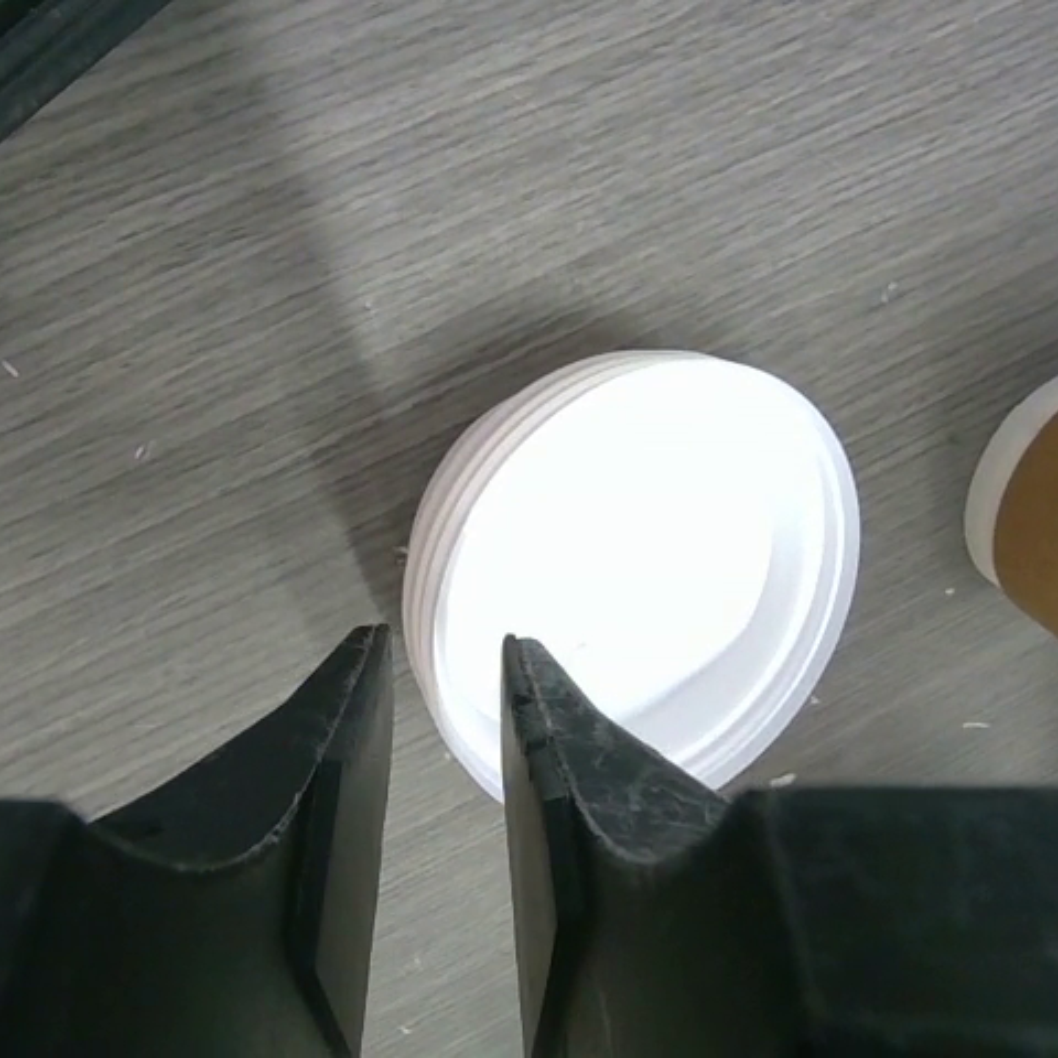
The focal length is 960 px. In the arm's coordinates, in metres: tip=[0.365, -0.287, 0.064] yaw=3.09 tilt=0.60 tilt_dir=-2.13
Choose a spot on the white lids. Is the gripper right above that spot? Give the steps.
White lids: pixel (638, 563)
Where the gripper would land: (396, 582)
Gap right in the image ≈ 0.049 m
Gap up in the image ≈ -0.001 m
Image right, in the arm's axes = (cos(yaw), sin(yaw)) = (cos(3.09), sin(3.09)) = (-0.999, 0.052)
Image up, in the arm's axes = (-sin(yaw), cos(yaw)) = (-0.052, -0.999)
Move = gap right × image right + gap up × image up = 0.049 × (-0.999, 0.052) + (-0.001) × (-0.052, -0.999) = (-0.049, 0.004) m
Goal = tip + move = (0.365, -0.287) + (-0.049, 0.004) = (0.316, -0.283) m
Distance to move = √((-0.049)² + 0.004²) = 0.049 m
Lined up (within 0.02 m)? 0.049 ≥ 0.02, so no
